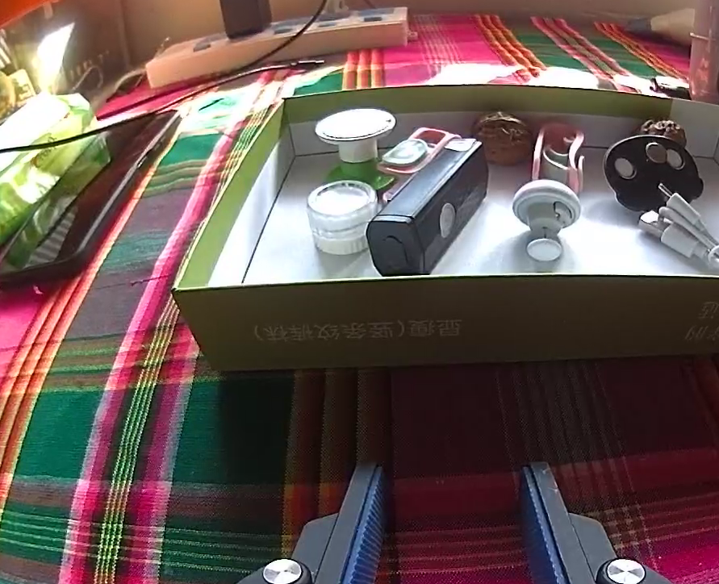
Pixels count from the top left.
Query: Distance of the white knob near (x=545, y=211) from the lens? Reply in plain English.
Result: Roughly 17.1 cm from the viewpoint.
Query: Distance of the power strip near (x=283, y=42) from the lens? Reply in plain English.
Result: Roughly 40.8 cm from the viewpoint.
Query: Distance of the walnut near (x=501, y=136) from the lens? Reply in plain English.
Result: Roughly 21.3 cm from the viewpoint.
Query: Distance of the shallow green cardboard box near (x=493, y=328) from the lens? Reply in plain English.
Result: Roughly 13.3 cm from the viewpoint.
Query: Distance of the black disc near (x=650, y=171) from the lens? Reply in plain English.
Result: Roughly 18.9 cm from the viewpoint.
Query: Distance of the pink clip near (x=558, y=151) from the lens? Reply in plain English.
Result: Roughly 21.4 cm from the viewpoint.
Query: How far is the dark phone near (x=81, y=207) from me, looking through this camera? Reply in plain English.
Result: The camera is 27.5 cm from the dark phone near (x=81, y=207).
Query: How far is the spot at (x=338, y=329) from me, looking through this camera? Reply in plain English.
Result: Roughly 13.9 cm.
